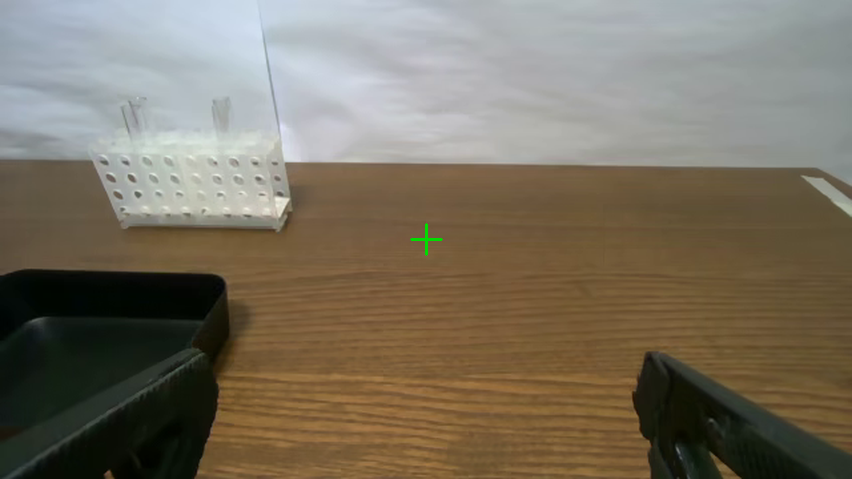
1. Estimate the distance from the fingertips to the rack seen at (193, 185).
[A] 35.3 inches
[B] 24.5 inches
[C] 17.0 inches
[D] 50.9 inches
C
